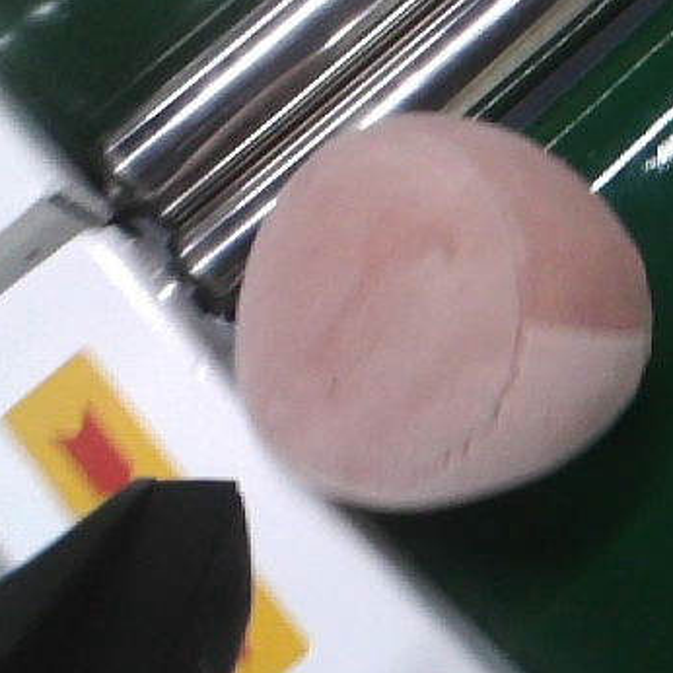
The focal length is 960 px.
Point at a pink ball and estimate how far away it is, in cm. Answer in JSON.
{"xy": [444, 331], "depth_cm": 18.6}
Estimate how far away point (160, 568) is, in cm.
9.4
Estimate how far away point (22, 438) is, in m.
0.228
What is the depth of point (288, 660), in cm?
21.4
